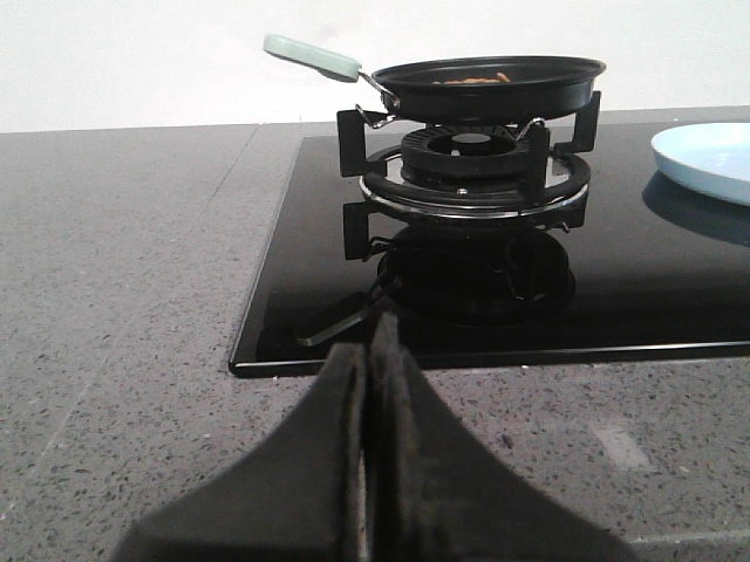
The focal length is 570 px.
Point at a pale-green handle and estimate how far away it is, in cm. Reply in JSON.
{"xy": [311, 54], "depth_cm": 36.2}
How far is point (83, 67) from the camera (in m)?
0.677
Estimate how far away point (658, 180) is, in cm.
44.7
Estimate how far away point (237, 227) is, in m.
0.403
